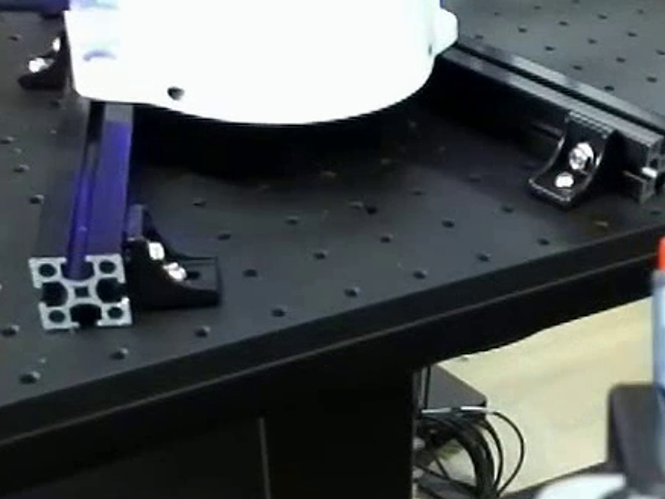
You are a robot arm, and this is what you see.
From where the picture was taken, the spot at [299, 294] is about 44 centimeters away.
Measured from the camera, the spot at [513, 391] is 164 centimeters away.
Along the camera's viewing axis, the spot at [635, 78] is 62 centimeters out.
